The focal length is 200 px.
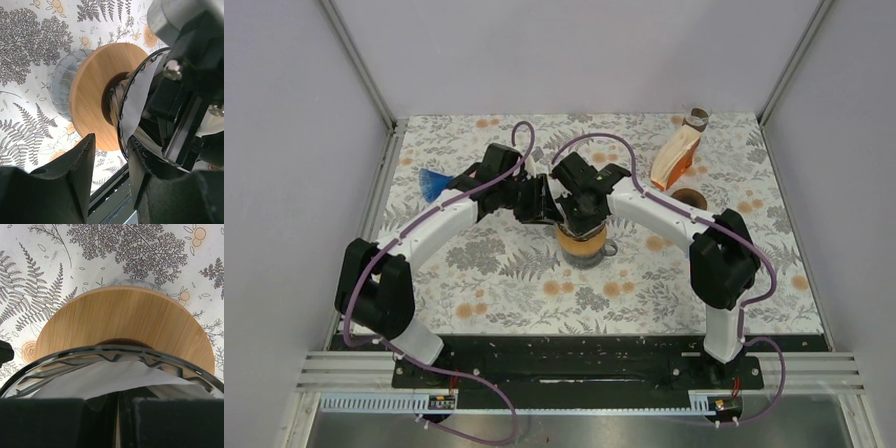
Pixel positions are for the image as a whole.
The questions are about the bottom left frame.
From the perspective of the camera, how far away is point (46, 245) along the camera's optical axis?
0.20m

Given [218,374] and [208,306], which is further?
[218,374]

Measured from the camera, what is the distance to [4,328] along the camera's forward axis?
0.25 metres

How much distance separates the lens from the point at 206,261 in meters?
0.20

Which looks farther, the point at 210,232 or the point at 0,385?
the point at 0,385

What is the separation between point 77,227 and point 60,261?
3.7cm

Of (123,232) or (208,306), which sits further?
(208,306)

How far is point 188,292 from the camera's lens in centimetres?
21.0

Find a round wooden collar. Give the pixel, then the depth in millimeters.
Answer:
[123, 316], 114 millimeters

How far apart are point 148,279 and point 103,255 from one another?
0.05 metres

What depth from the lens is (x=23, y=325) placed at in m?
0.24

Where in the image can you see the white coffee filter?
[108, 377]

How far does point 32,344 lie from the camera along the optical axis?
0.25 metres

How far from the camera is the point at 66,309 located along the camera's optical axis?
116 millimetres

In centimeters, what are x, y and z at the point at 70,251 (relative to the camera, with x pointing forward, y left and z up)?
(20.2, 4.1, 8.4)

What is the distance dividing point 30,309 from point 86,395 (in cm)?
18.1

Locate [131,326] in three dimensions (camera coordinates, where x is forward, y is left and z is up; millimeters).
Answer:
(116, -11, 5)

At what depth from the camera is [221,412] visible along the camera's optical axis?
0.03 meters
